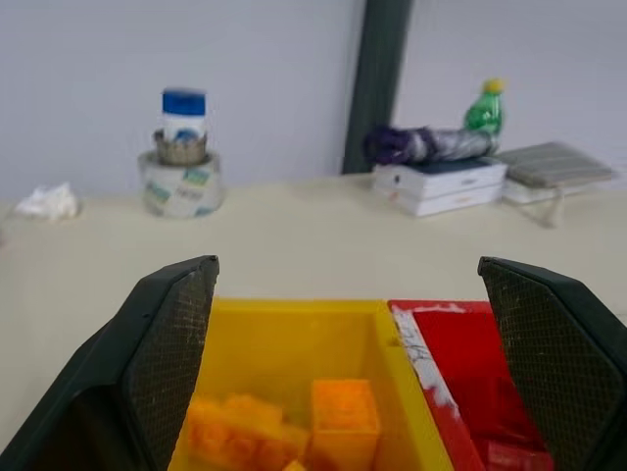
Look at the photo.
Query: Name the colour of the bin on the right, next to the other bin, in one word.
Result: Red
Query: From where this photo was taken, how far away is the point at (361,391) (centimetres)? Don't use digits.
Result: twenty centimetres
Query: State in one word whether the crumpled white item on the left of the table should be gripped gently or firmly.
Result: Gently
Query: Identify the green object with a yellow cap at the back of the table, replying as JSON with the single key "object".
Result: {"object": "bottle"}
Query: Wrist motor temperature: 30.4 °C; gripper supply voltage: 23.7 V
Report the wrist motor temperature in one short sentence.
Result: The wrist motor temperature is 30.4 °C.
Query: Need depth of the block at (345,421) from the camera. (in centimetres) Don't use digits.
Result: eighteen centimetres
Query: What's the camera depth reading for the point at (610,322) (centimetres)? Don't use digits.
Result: seven centimetres
